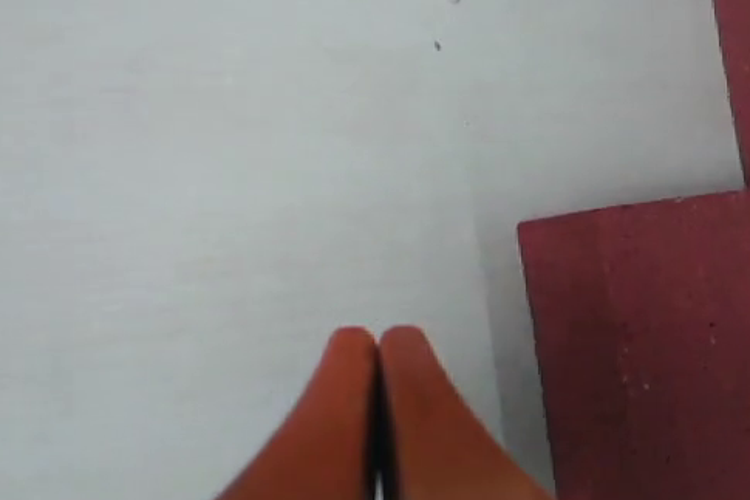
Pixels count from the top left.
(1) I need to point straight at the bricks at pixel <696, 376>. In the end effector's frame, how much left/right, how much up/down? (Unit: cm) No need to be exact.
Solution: right by 10, down by 7
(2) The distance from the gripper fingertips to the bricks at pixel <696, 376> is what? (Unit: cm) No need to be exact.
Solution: 16
